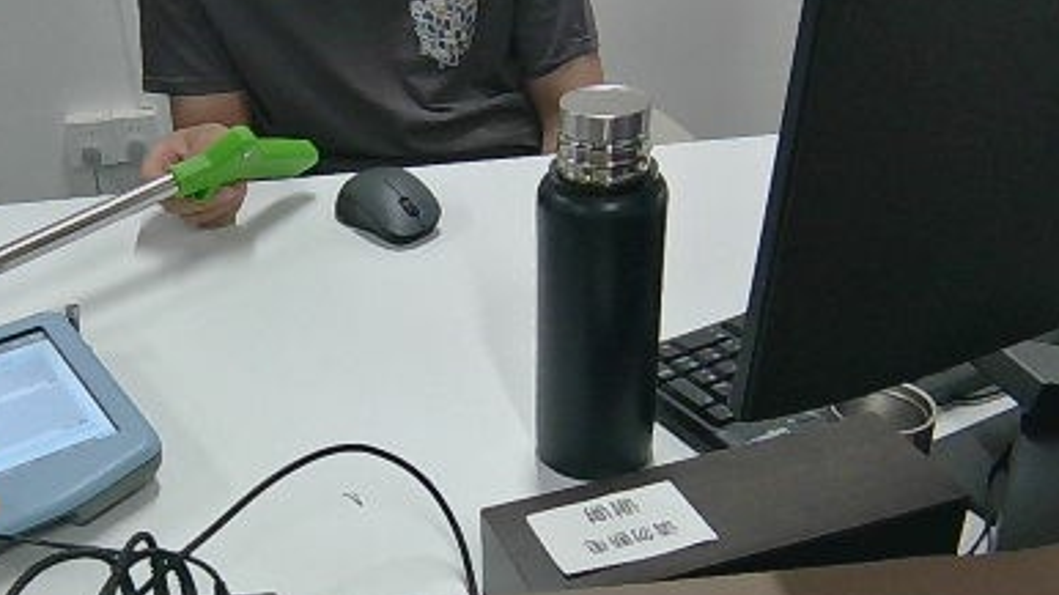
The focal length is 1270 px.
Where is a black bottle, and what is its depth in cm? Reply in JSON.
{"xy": [599, 198], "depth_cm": 66.6}
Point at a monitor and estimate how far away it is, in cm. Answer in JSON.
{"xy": [1008, 149], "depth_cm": 52.8}
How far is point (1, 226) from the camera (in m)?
1.128
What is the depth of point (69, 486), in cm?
74.2
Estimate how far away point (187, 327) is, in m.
0.943
